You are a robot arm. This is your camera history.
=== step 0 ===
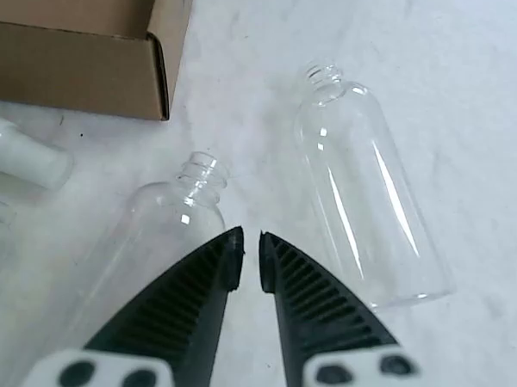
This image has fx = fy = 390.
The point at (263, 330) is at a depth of 16 cm.
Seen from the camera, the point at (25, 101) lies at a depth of 18 cm.
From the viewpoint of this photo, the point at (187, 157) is 19 cm away.
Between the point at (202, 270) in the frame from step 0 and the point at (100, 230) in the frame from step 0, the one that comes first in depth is the point at (202, 270) in the frame from step 0.
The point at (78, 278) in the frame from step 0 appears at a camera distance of 16 cm.
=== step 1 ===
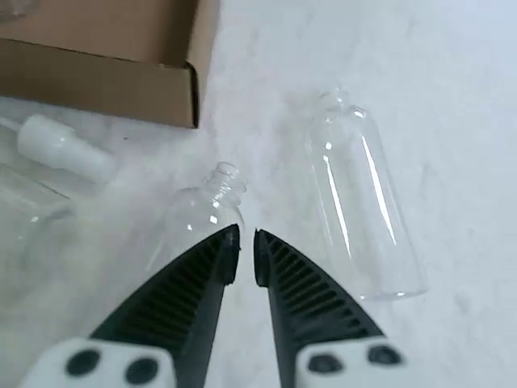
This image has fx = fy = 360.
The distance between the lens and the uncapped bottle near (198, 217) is 19 cm.
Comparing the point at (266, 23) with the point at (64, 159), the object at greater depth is the point at (266, 23).
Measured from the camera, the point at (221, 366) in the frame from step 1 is 17 cm away.
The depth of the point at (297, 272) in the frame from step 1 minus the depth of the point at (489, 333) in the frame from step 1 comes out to -8 cm.
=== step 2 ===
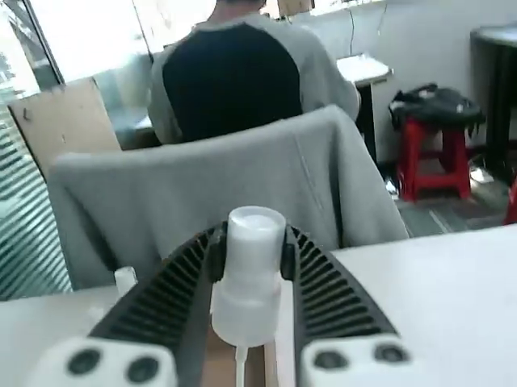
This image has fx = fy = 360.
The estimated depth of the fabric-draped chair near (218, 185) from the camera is 47 cm.
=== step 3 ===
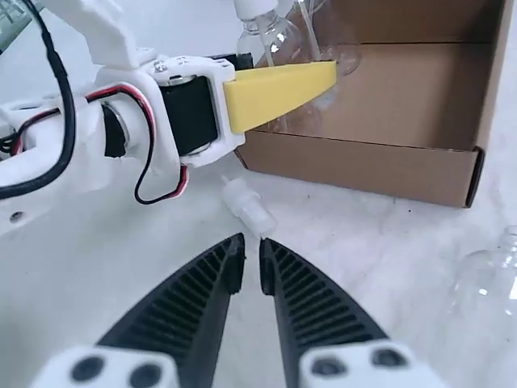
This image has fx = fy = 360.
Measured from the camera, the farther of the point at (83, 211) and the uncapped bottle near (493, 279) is the point at (83, 211).
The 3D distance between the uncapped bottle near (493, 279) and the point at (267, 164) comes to 15 cm.
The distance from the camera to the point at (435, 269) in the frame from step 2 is 46 cm.
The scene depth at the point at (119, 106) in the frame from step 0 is 18 cm.
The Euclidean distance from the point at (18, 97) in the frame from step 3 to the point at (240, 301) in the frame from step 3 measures 40 cm.
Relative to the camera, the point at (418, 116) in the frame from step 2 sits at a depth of 183 cm.
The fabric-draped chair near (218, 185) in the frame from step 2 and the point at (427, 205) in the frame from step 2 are 166 cm apart.
